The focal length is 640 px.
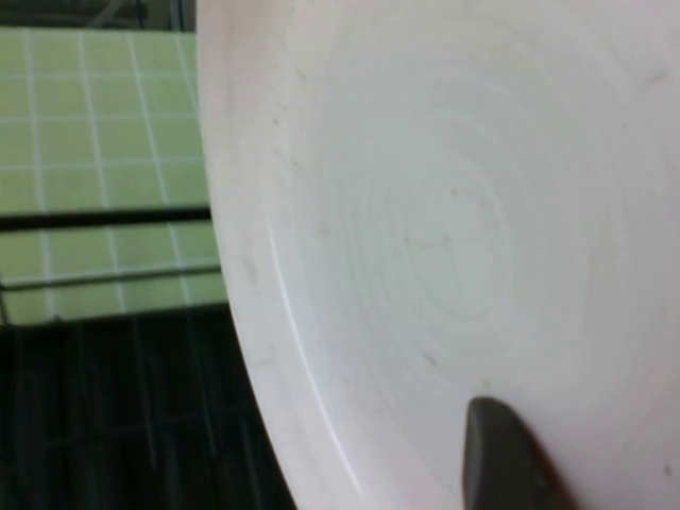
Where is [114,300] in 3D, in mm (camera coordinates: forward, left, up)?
(384, 132, -19)

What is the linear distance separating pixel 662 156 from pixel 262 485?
11.44 inches

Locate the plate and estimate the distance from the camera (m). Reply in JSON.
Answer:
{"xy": [447, 211], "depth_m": 0.129}

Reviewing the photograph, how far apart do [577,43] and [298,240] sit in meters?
0.105

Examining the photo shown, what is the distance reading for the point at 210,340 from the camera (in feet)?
1.242

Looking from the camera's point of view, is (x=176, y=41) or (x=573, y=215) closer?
(x=573, y=215)

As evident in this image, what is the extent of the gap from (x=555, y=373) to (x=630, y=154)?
3.7cm

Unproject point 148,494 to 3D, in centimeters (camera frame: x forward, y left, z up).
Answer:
(32.1, 9.4, -11.2)

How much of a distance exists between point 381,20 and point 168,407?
271mm

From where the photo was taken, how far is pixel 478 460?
0.094m

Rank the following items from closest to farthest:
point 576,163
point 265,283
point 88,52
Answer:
point 576,163
point 265,283
point 88,52

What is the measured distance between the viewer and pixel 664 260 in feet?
0.267

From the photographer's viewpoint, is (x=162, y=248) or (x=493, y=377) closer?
(x=493, y=377)

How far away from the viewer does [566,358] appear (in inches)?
3.95

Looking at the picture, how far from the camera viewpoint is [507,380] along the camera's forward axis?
115 mm

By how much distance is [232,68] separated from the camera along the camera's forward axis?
16.7cm

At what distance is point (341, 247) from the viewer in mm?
169

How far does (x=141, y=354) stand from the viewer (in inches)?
14.36

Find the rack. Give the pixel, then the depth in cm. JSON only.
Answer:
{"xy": [129, 414], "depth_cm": 34.3}
